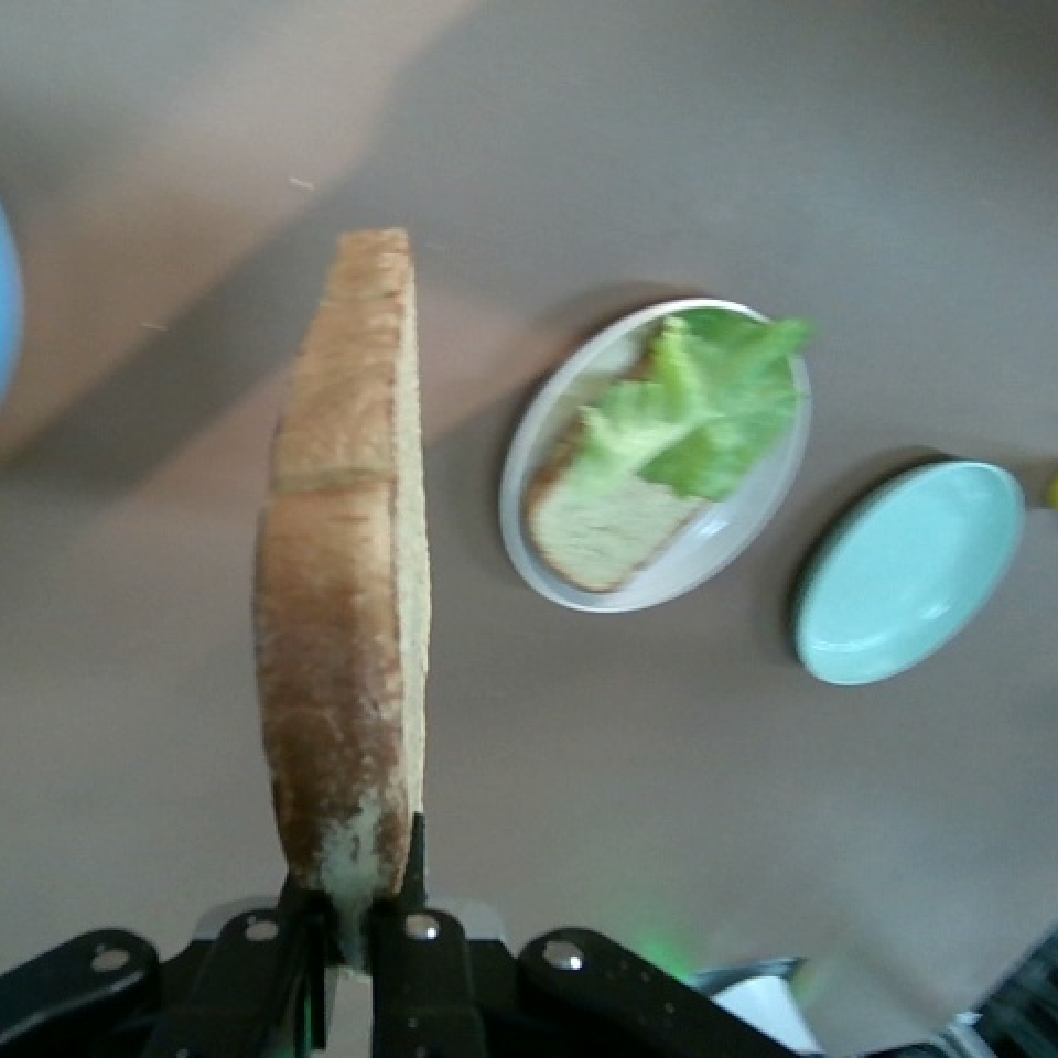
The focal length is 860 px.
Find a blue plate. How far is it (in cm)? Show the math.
Location: (904, 571)
Edges: (808, 667), (1003, 473)
Size in the image = √((1003 − 808)² + (667 − 473)²) = 275 px
True size ≈ 20.2 cm
Distance from the camera = focal length × true size ÷ size in the image = 860 × 20.2 ÷ 275 = 63.2 cm
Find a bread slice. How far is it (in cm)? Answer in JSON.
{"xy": [342, 549], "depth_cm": 10.7}
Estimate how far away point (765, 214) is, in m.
0.465
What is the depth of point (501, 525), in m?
0.515
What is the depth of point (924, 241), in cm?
51.5
